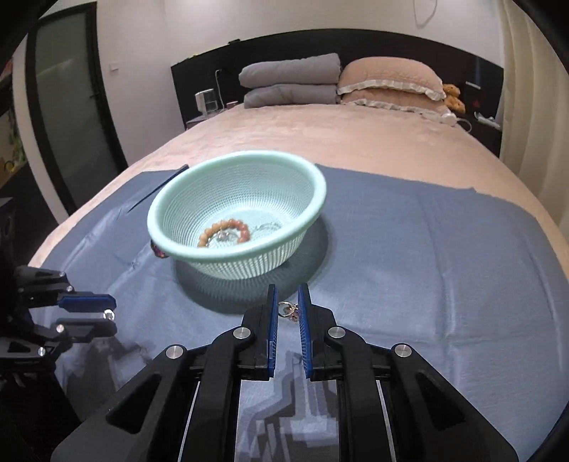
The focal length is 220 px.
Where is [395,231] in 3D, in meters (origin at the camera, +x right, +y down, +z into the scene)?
(0.147, -0.007, 0.265)

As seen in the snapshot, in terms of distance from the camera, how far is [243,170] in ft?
1.045

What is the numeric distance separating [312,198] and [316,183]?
0.062 feet

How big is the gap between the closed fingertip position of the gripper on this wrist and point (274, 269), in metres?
0.114

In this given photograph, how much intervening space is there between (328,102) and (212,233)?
114.3cm

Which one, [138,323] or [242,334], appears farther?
[138,323]

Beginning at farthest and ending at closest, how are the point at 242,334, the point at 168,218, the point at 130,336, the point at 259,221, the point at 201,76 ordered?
the point at 201,76 → the point at 259,221 → the point at 168,218 → the point at 130,336 → the point at 242,334

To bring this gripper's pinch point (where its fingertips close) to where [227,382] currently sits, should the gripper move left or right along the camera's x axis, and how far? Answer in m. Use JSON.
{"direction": "left", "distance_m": 0.018}

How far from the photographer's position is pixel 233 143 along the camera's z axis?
617 millimetres

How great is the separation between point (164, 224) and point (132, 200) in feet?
0.985

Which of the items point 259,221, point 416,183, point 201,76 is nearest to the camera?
point 259,221

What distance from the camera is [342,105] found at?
1.027 m

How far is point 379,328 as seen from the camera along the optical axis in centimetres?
17.7

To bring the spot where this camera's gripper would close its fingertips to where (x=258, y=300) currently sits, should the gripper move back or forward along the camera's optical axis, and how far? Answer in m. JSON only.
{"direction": "forward", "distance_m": 0.089}

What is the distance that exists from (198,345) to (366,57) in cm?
169.1

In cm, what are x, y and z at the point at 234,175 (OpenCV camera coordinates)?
(-7.7, -9.3, 32.2)

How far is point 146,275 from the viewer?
0.253 metres

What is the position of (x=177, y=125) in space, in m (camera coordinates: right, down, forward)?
(-1.104, -1.140, 1.850)

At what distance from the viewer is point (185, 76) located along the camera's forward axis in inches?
60.10

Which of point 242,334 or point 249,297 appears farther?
point 249,297

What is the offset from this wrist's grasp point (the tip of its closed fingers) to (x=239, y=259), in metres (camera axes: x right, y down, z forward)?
(-0.037, -0.018, 0.039)

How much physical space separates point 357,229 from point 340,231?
0.078 feet

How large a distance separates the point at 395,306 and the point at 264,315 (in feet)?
0.521

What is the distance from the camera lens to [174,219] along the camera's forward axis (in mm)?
256

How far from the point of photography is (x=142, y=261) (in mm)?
275

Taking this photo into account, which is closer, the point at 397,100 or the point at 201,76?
the point at 397,100

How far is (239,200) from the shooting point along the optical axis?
338 millimetres
